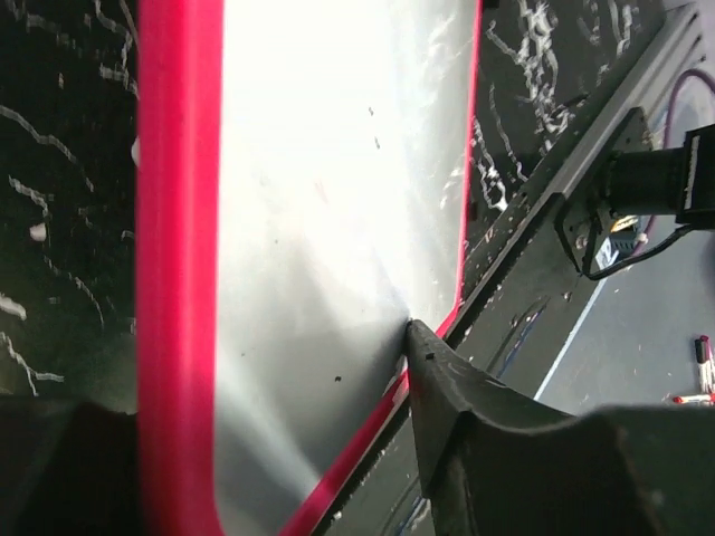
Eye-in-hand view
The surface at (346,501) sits 29.1 centimeters from the camera.
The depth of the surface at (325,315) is 11.6 centimeters.
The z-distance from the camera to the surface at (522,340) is 38.9 centimeters.
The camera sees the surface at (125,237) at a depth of 20.1 centimeters.
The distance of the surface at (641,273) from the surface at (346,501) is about 44.9 centimeters.
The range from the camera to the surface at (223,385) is 7.9 centimeters.
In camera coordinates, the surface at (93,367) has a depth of 19.8 centimeters.
